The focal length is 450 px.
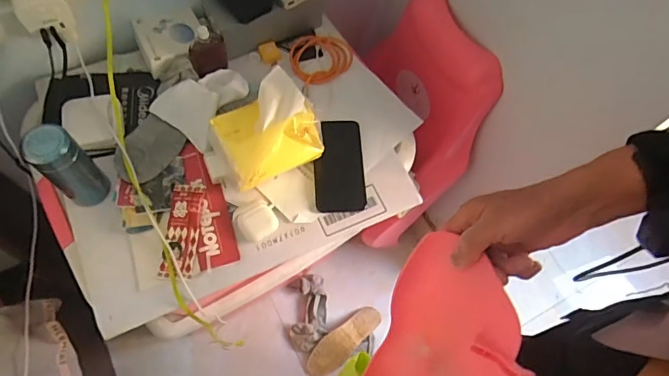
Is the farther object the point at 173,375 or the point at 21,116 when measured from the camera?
the point at 173,375

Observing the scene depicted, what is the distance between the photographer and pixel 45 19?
0.575 metres

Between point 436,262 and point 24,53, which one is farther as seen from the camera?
point 24,53

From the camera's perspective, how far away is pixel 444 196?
0.985 metres

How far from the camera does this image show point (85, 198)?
2.065 ft

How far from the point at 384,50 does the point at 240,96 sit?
1.413ft

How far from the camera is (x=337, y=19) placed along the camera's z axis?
3.066ft

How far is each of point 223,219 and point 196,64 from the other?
256 millimetres

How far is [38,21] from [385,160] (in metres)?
0.504

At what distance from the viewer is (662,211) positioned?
1.195 ft

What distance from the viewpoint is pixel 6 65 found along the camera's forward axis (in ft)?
2.089

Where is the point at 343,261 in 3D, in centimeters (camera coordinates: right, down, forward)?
(2.6, 20.3, 124.5)

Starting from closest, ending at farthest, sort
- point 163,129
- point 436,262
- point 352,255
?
1. point 436,262
2. point 163,129
3. point 352,255

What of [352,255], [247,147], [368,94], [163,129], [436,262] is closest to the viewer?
[436,262]

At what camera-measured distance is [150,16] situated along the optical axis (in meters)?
0.742

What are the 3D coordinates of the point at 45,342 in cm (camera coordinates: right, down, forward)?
(-48.6, 25.9, 75.9)

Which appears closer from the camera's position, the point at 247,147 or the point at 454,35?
the point at 247,147

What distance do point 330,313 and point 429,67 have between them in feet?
2.213

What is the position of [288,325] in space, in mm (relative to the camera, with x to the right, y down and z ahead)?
(-121, 360, 1184)

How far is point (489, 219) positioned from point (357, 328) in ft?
2.724

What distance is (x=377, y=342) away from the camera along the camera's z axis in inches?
45.91

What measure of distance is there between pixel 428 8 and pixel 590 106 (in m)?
0.328

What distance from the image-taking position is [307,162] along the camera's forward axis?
2.217 ft
